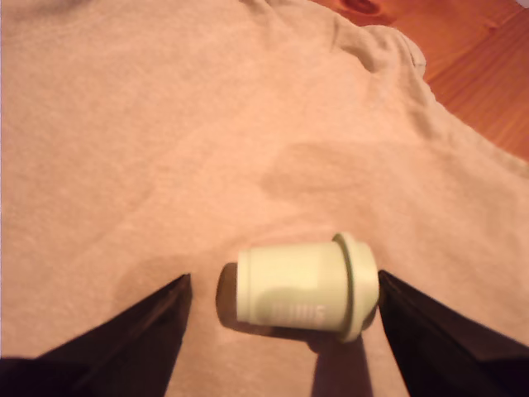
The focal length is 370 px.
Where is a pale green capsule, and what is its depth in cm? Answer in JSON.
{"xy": [304, 286], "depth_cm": 11.7}
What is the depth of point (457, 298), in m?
0.155
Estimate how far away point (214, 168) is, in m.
0.156
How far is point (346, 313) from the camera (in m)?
0.116
